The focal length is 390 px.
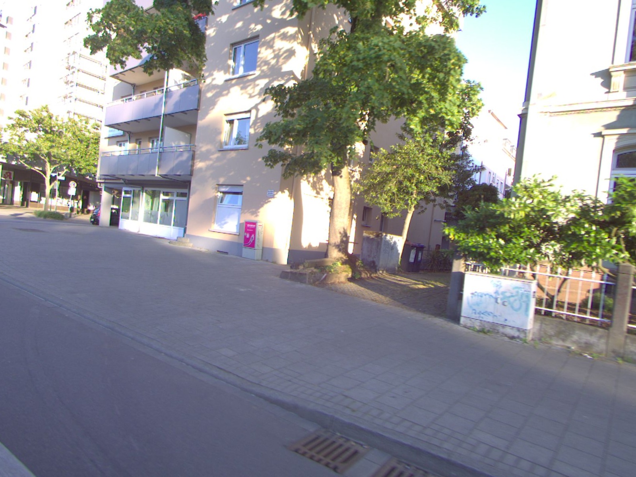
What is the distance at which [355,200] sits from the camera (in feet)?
57.0

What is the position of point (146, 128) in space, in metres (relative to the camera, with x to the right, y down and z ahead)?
(-9.72, -5.95, 22.89)

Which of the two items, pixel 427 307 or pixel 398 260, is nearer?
pixel 427 307

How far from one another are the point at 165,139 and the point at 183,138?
36.7 inches

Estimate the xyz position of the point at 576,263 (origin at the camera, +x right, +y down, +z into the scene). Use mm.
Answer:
(4257, 396, 6253)

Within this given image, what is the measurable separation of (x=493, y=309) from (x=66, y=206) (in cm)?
5856

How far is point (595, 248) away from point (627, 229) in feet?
1.58

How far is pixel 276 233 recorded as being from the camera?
549 inches

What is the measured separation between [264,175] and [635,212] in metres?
11.3

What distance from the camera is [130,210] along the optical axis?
2459 centimetres

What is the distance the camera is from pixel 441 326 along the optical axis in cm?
675

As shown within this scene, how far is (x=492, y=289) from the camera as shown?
21.7 feet

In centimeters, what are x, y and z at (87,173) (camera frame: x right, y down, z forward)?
(-2195, -598, 3865)

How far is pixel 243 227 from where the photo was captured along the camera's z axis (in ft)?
49.4

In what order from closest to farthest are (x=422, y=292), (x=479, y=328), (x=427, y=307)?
(x=479, y=328) < (x=427, y=307) < (x=422, y=292)

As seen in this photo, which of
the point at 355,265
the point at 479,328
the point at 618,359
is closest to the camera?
the point at 618,359

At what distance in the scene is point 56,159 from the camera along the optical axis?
1468 inches

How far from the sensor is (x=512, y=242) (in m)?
7.60

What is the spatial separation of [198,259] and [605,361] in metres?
10.8

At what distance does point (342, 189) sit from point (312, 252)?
461 cm

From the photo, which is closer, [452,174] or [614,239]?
[614,239]

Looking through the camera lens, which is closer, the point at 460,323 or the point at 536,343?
the point at 536,343

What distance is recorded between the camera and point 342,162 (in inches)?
426
